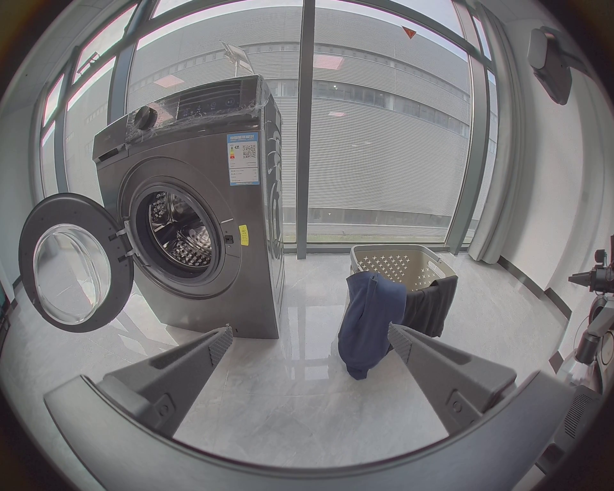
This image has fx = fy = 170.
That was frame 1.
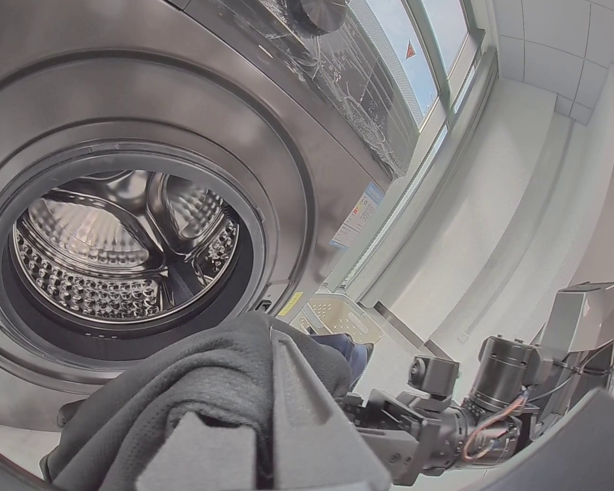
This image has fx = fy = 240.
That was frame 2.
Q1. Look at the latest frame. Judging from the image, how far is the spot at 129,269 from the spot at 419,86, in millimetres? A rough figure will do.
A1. 2097 mm

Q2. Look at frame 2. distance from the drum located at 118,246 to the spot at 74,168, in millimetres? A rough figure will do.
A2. They're about 415 mm apart.

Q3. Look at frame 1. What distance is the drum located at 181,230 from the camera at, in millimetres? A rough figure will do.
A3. 591 mm, roughly.

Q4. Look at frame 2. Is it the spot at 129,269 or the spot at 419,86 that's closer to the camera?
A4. The nearer one is the spot at 129,269.

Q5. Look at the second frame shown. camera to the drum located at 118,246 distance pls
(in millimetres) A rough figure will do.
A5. Its depth is about 444 mm.

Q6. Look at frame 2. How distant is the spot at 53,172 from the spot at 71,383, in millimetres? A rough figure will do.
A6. My estimate is 328 mm.

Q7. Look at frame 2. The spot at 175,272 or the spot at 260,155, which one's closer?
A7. The spot at 260,155 is closer to the camera.

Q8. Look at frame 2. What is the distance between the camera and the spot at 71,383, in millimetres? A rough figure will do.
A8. It's roughly 230 mm from the lens.

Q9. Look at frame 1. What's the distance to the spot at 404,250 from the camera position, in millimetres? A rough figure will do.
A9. Estimated at 670 mm.

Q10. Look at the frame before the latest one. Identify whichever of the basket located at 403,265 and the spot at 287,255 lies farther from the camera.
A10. The spot at 287,255, it's more distant.

